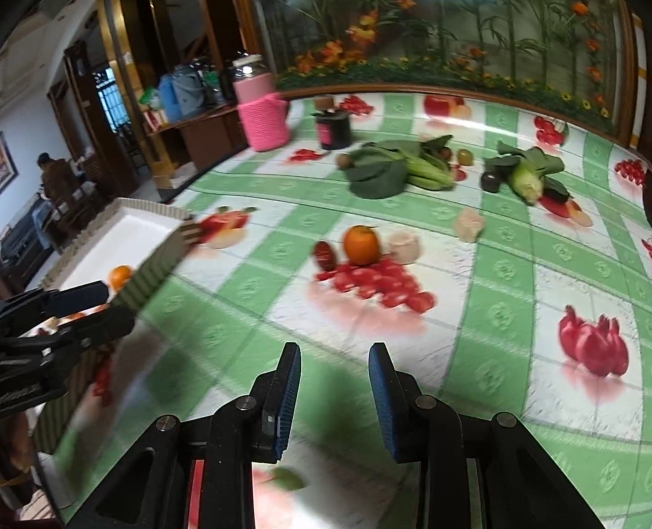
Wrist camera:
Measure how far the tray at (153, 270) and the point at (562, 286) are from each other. Around 38.6 cm
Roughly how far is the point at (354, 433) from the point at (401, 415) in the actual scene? Around 7.9 cm
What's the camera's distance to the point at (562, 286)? Around 16.8 cm
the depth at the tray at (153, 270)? Around 23.5 cm
